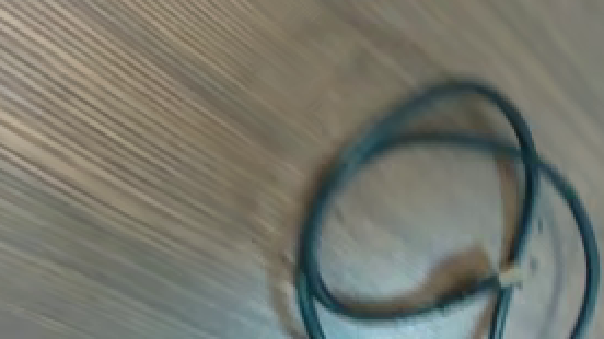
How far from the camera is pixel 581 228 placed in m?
0.349

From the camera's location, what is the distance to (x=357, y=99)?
266 millimetres

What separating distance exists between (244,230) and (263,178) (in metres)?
0.020

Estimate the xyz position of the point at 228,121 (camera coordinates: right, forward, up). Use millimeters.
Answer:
(-25, 242, 17)

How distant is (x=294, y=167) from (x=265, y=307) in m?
0.053

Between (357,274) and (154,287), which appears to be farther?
(357,274)

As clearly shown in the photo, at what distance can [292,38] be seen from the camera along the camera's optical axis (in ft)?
0.811

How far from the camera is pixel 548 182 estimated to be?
1.080ft

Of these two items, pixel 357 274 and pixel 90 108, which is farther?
pixel 357 274

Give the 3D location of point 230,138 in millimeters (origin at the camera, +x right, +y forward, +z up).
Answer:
(-24, 243, 11)

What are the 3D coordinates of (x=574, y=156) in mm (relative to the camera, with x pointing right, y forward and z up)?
(131, 336, 7)

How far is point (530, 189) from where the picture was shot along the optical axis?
32.3cm

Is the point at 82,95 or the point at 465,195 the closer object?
the point at 82,95

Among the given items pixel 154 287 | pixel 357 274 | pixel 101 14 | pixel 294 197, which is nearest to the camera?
pixel 101 14

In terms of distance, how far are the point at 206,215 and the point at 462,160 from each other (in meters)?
0.116

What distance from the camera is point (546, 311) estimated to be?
0.347 m

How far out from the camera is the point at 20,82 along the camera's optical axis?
20.6 centimetres

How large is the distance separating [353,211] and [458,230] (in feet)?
0.188

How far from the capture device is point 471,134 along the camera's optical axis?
0.981ft

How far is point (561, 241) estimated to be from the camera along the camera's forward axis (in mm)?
343

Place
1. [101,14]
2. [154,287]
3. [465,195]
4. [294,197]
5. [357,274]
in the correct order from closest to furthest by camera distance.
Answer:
[101,14], [154,287], [294,197], [357,274], [465,195]

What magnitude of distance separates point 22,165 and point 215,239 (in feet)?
0.226

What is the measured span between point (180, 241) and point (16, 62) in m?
0.078
